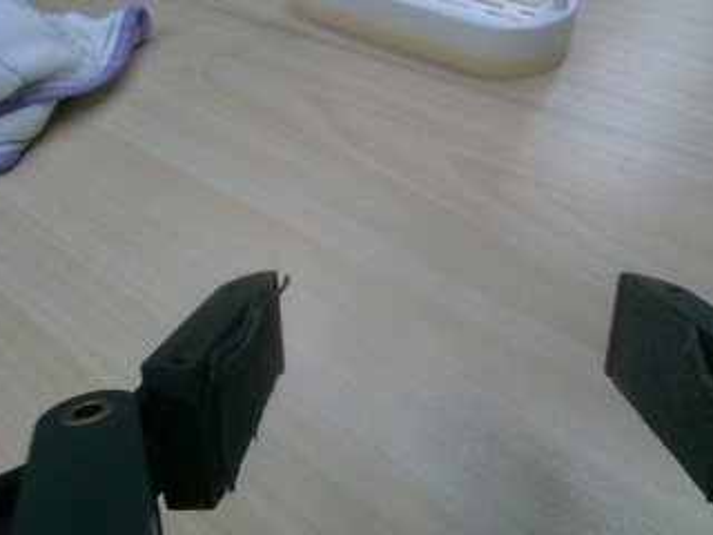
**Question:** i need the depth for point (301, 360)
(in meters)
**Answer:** 0.158 m.

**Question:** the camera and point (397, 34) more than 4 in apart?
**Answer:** Yes.

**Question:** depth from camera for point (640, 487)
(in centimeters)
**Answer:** 12.1 cm.

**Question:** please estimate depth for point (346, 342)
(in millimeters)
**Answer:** 159 mm.

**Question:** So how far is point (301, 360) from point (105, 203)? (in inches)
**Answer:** 4.7 in.

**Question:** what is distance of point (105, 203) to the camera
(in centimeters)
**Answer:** 21.3 cm.

